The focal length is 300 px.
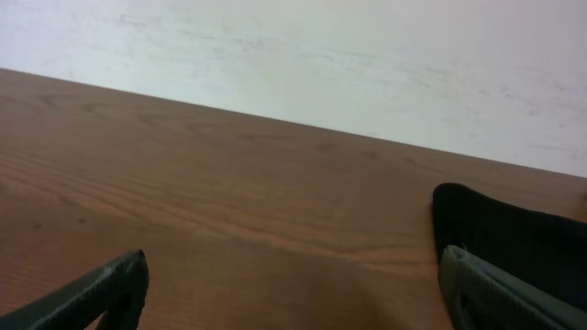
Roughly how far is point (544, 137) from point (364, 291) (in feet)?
1.77

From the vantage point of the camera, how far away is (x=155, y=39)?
0.58 metres

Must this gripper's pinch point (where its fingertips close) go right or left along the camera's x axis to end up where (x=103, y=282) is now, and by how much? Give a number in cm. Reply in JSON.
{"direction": "left", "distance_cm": 4.8}

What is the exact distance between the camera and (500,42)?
0.51 m

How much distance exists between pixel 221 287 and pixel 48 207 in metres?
0.22

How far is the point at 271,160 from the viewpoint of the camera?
0.47 metres

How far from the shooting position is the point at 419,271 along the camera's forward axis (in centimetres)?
32.0

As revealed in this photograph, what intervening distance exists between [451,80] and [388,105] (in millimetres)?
119

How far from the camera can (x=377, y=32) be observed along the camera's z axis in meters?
0.53

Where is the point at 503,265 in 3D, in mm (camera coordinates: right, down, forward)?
(248, 118, 343)

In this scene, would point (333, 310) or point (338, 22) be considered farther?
point (338, 22)

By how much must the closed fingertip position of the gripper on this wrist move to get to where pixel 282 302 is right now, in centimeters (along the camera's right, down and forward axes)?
(-0.8, 9.0, 17.1)

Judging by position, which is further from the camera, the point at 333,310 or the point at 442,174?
the point at 442,174

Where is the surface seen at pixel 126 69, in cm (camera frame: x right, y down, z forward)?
(-34.4, -19.8, 61.7)

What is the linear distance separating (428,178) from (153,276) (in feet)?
1.42

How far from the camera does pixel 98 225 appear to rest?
0.31 metres

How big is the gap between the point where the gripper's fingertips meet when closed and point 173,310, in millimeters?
200

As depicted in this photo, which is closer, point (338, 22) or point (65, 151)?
point (65, 151)

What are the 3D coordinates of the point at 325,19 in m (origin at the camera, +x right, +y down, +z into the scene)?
(0.061, -0.256, 0.526)

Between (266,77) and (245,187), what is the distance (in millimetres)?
273

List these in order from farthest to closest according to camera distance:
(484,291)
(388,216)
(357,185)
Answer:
(357,185), (388,216), (484,291)

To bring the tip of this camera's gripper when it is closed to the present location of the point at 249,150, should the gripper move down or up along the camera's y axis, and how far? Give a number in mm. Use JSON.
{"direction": "up", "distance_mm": 56}

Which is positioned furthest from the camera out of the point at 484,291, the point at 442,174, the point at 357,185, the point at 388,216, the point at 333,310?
the point at 442,174

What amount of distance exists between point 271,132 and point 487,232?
0.37 metres

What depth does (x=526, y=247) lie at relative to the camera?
1.230 feet

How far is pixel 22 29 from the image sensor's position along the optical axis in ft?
2.00

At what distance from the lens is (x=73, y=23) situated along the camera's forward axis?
23.10 inches
